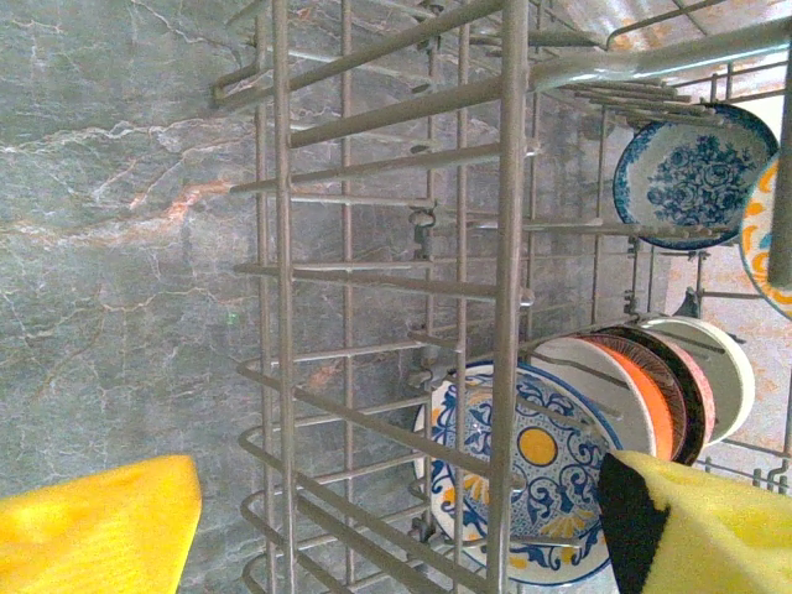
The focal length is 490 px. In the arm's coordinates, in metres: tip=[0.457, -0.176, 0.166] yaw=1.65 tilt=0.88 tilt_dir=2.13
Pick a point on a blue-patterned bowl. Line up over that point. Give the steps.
Blue-patterned bowl: pixel (683, 173)
Where the gripper would land: (128, 365)
Error right in the image ≈ 0.419 m
Error up in the image ≈ 0.107 m
Image right, in the arm's axes = (cos(yaw), sin(yaw)) = (cos(1.65), sin(1.65)) = (-0.079, 0.997)
Image up, in the arm's axes = (-sin(yaw), cos(yaw)) = (-0.997, -0.079)
Move = error right × image right + error up × image up = 0.419 × (-0.079, 0.997) + 0.107 × (-0.997, -0.079) = (-0.140, 0.409) m
New position = tip + move = (0.457, -0.176) + (-0.140, 0.409) = (0.317, 0.233) m
Distance to move = √((-0.140)² + 0.409²) = 0.432 m
Lined up already (within 0.02 m)? 0.432 ≥ 0.02, so no
